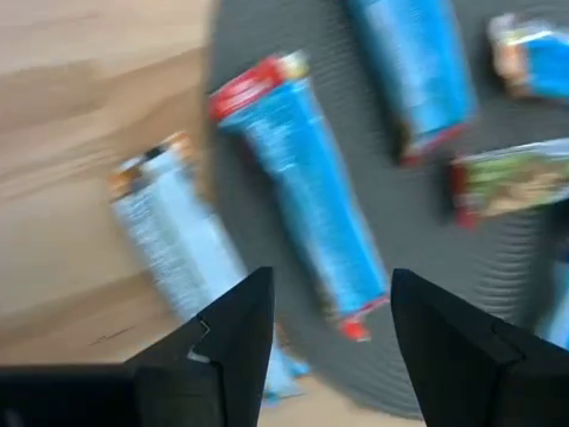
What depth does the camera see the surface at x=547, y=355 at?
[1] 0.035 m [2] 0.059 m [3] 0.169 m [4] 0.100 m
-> [2]
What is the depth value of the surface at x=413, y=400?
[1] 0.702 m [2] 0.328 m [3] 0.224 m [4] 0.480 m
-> [3]
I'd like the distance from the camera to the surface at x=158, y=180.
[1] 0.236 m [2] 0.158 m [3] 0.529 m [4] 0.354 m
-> [2]
